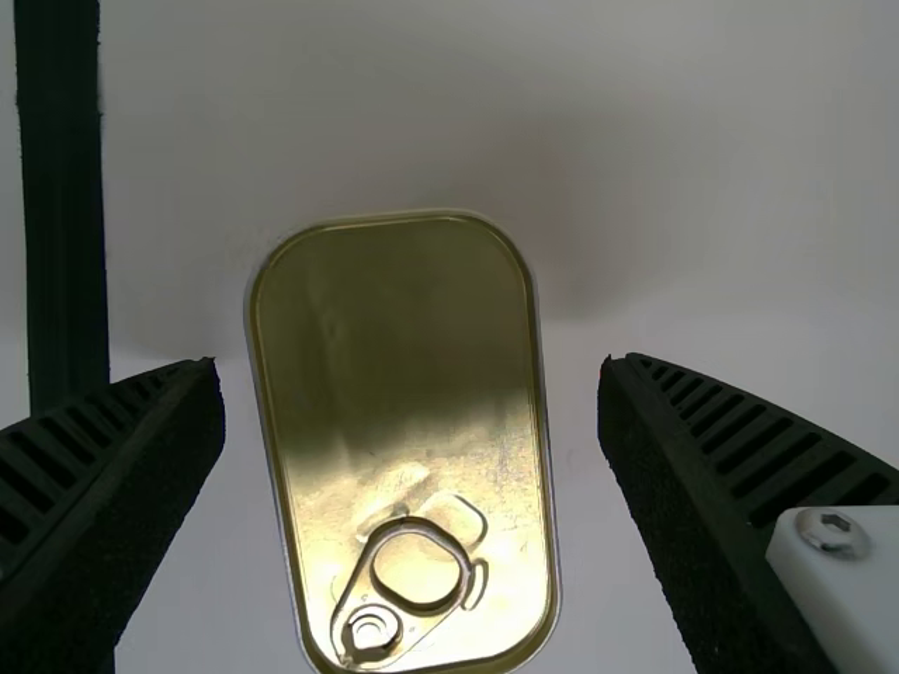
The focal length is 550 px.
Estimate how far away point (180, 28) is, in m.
0.14
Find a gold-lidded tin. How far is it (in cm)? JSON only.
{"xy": [391, 323], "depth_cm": 10.7}
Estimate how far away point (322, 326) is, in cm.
10.6
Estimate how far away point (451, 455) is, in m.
0.11
